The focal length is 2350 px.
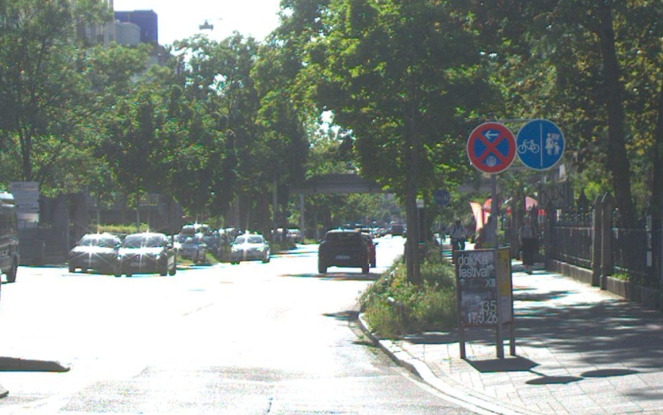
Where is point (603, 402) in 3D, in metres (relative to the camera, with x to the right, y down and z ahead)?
(2.39, 1.70, 20.67)

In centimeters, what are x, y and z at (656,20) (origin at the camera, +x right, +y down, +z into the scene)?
(534, -304, 3876)

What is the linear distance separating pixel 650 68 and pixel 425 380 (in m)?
23.1

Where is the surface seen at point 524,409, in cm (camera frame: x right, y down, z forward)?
(168, 175, 2042)

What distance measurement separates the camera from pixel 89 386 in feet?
72.3

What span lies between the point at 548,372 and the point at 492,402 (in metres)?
3.28

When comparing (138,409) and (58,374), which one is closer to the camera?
(138,409)

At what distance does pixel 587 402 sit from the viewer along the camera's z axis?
68.0 ft

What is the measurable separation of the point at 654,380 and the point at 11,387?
605 centimetres

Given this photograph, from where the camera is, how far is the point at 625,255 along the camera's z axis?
47.6m

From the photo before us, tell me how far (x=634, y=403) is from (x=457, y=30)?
19.7 meters

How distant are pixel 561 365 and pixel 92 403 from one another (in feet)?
22.3

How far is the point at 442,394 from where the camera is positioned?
891 inches

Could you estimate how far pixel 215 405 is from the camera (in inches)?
803

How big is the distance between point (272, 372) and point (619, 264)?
84.9ft

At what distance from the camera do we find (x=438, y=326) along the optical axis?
34.0 metres

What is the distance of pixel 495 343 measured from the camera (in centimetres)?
2959

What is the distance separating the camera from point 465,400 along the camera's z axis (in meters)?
21.9

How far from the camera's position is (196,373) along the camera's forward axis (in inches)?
991
